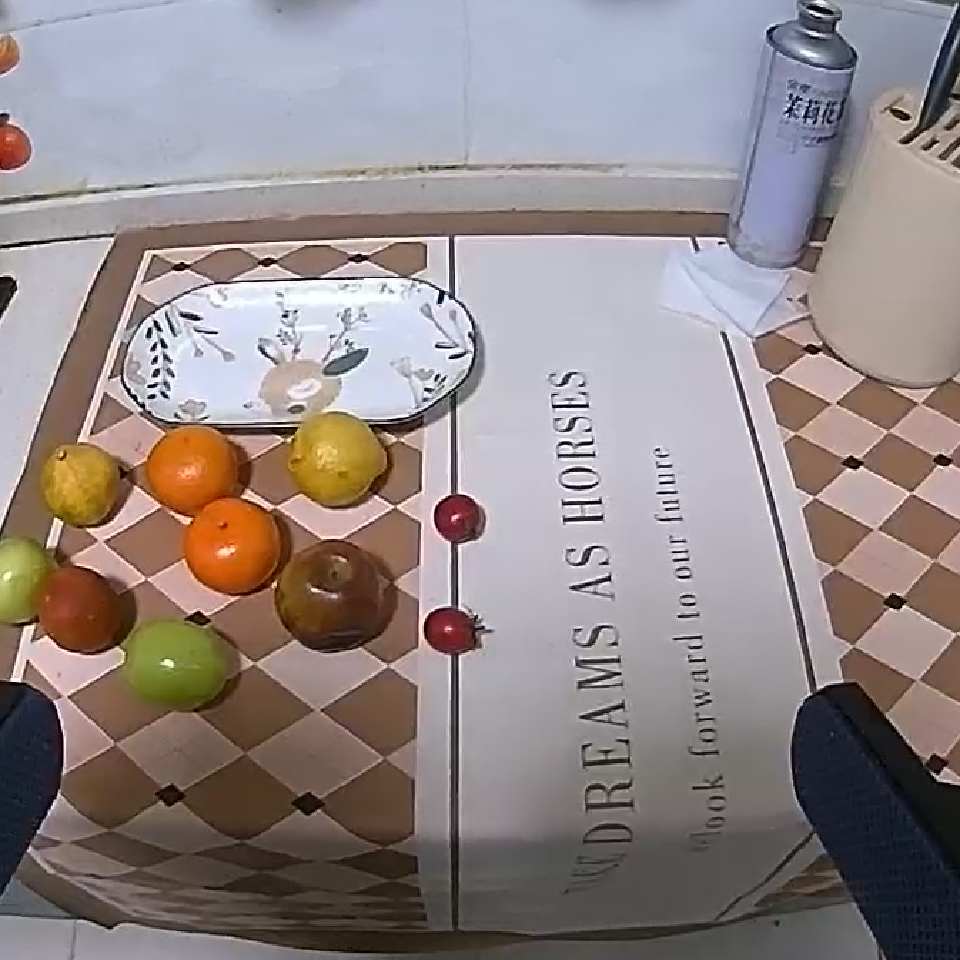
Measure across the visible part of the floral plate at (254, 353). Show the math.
Actual size ≈ 28.0 cm
Edges: (122, 357), (477, 347)
Size in the image = √((477 - 122)² + (357 - 347)²) = 355 px
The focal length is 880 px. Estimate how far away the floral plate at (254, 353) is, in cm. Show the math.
Depth = focal length × actual size / size in the image = 880 × 28.0 / 355 = 69.4 cm
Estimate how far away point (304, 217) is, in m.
0.808
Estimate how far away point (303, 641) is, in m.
0.510
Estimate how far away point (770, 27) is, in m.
0.623
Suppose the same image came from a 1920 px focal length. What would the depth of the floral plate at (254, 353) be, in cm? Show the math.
Depth = focal length × actual size / size in the image = 1920 × 28.0 / 355 = 151.4 cm
